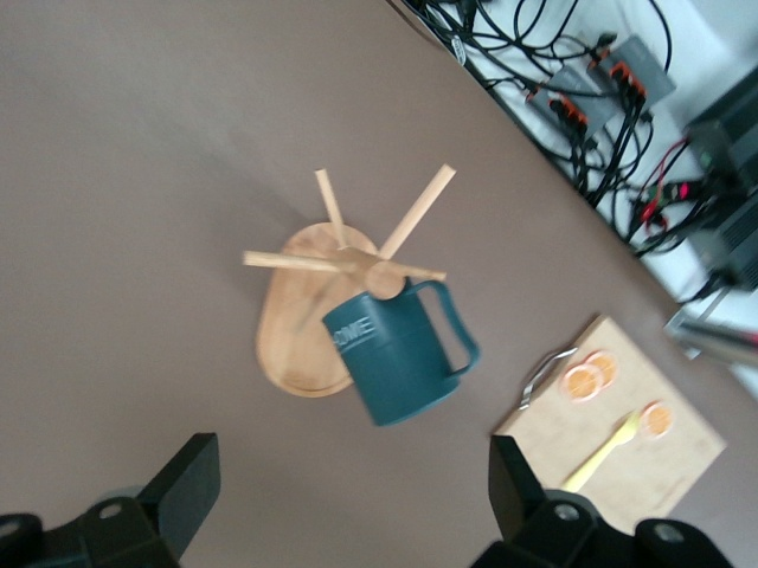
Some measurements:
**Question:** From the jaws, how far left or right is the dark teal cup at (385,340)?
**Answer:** right: 1.2 cm

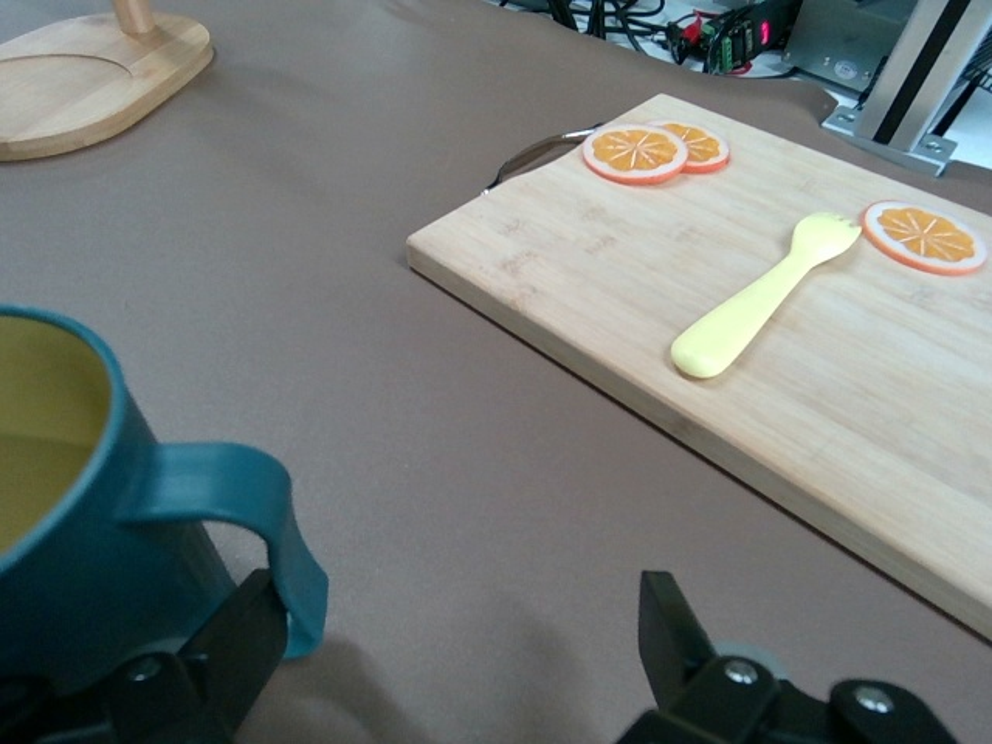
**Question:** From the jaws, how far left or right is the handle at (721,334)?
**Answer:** right: 9.9 cm

